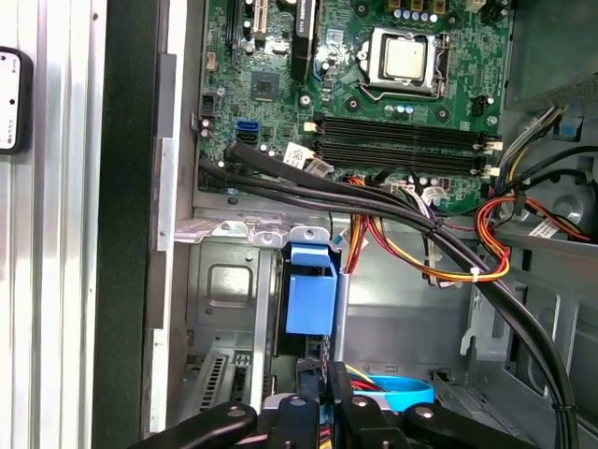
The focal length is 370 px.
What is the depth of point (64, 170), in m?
0.30
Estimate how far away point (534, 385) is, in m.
0.29
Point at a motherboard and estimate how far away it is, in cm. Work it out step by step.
Pixel: (385, 86)
Opposite edges: (202, 88), (500, 107)
Apparent size = √((500 − 202)² + (107 − 88)²) = 299 px
Physical size ≈ 24.5 cm
Depth = focal length × physical size ÷ apparent size = 370 × 24.5 ÷ 299 = 30.3 cm
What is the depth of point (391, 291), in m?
0.33
